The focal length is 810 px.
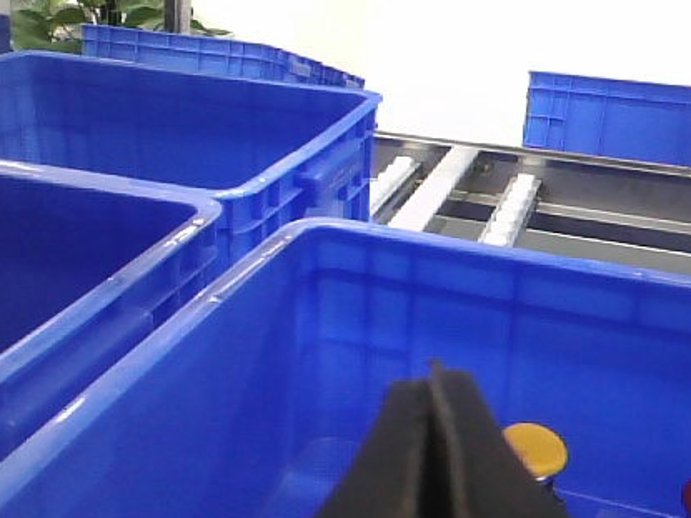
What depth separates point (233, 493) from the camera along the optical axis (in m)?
0.454

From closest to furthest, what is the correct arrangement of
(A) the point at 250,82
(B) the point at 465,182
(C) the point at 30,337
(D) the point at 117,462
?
(D) the point at 117,462 < (C) the point at 30,337 < (A) the point at 250,82 < (B) the point at 465,182

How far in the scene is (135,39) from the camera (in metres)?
1.625

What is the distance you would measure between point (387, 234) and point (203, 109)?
423 mm

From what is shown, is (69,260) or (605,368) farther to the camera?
(69,260)

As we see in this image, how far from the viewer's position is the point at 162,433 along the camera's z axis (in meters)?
0.375

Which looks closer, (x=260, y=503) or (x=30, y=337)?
(x=30, y=337)

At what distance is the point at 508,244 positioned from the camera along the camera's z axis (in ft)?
2.930

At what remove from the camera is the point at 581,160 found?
105.7 cm

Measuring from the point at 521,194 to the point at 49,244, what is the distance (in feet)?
2.024

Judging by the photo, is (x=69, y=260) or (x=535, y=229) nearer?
(x=69, y=260)

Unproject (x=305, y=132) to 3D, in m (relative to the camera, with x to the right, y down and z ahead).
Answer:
(-0.039, -0.125, 0.810)

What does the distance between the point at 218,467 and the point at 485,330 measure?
165mm

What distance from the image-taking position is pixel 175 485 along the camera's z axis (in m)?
0.392

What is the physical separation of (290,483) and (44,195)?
0.241 metres

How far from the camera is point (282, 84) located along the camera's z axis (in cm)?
80.3

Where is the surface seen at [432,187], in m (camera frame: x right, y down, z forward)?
(0.102, -0.085, 0.958)

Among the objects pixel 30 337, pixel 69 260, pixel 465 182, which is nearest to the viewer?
pixel 30 337

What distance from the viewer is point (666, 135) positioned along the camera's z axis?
1211 millimetres

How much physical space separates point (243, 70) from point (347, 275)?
1.149 m

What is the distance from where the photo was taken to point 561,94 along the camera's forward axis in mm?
1248

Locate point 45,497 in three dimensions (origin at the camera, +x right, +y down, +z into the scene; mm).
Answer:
(-104, 83, 307)

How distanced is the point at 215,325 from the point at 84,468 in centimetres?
9.9
